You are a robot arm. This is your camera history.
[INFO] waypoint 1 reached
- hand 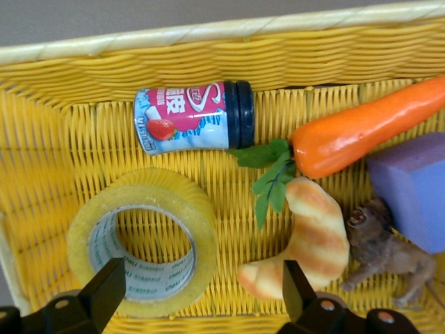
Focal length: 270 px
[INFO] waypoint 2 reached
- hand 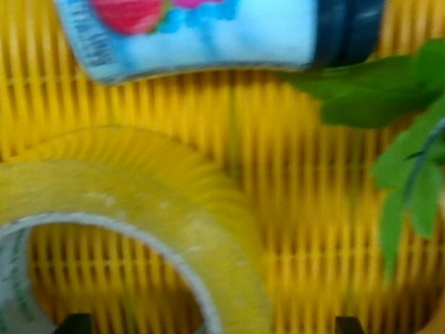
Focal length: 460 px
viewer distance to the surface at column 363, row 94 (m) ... 0.142
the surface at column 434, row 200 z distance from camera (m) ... 0.144
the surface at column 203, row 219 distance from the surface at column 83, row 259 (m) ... 0.081
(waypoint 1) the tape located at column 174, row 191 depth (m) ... 0.195
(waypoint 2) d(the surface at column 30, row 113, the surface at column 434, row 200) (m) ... 0.143
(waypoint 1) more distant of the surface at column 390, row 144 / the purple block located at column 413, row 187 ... surface at column 390, row 144
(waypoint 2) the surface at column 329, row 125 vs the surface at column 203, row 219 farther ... surface at column 329, row 125
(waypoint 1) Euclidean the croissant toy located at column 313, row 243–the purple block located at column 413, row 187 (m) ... 0.083
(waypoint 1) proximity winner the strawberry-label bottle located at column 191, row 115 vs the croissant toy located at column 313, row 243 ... strawberry-label bottle
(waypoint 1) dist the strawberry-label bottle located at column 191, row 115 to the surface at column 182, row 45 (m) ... 0.042
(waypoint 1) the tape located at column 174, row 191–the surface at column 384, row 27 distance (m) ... 0.166
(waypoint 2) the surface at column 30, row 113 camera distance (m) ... 0.169
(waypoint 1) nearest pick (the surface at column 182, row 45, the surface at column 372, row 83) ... surface at column 182, row 45
